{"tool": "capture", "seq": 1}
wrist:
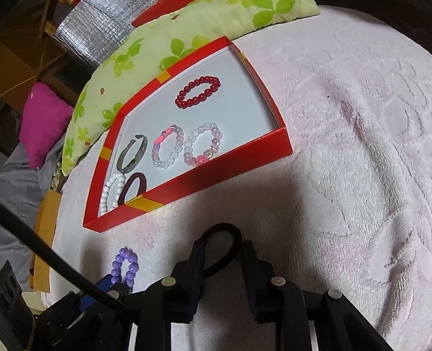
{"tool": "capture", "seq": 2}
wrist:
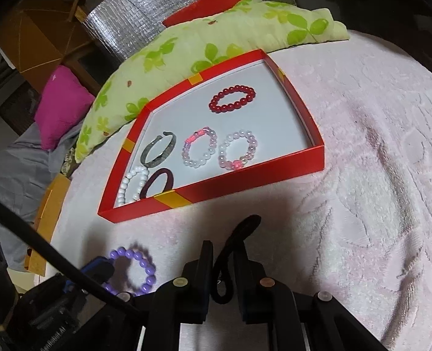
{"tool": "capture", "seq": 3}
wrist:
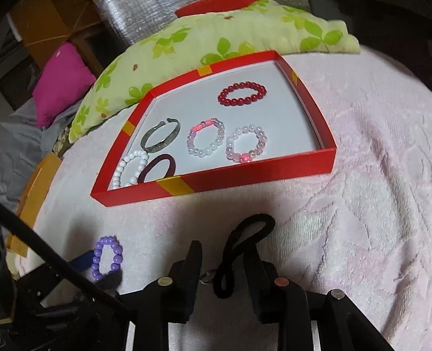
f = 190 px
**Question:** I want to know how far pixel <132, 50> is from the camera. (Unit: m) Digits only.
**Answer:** 0.421

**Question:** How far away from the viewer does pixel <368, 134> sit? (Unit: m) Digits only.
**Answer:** 0.150

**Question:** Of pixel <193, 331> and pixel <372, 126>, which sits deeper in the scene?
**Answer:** pixel <372, 126>

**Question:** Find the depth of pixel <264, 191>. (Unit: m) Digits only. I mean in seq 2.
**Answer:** 0.152

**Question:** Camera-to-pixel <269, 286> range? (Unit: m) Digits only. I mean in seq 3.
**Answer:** 0.072

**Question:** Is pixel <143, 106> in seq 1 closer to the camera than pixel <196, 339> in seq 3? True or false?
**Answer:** false

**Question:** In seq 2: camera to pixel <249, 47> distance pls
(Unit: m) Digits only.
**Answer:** 0.326

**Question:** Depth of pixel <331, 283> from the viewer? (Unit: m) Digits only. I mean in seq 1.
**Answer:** 0.080

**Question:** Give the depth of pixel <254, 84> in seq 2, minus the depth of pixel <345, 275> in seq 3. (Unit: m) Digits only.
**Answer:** 0.162

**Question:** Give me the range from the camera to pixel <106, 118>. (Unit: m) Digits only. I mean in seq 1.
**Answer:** 0.416

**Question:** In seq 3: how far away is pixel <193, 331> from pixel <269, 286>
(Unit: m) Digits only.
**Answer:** 0.083

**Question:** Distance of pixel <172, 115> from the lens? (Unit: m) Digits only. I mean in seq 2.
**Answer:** 0.318

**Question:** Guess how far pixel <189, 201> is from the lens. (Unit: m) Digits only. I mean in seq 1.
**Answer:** 0.161

